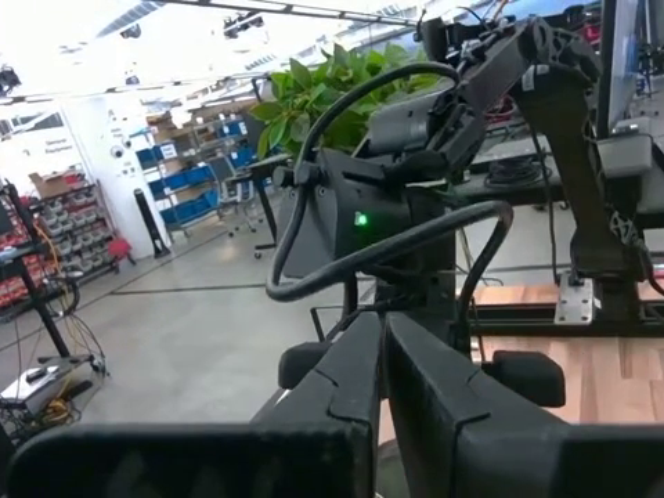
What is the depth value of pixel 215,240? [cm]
Depth: 643 cm.

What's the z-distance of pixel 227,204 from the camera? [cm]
635 cm, roughly.

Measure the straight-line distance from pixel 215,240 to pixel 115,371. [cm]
I'd say 335 cm.

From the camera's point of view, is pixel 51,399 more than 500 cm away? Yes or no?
no

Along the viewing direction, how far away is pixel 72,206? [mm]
The depth is 5465 mm.

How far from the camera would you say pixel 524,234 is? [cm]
About 338 cm from the camera.

